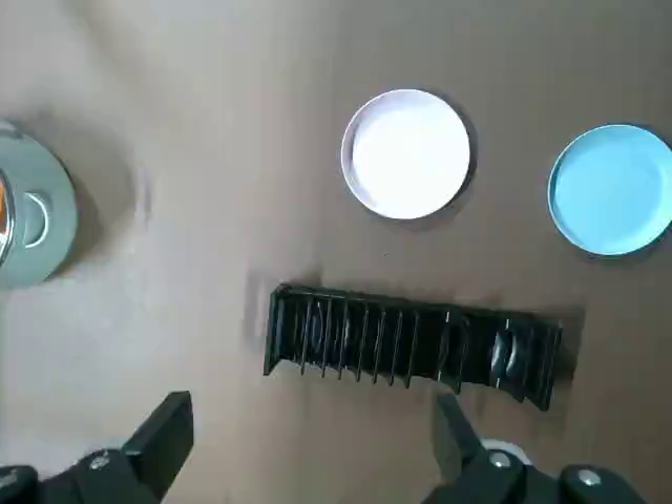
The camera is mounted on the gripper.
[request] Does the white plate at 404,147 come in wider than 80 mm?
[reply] yep
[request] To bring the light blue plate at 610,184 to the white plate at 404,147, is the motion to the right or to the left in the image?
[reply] left
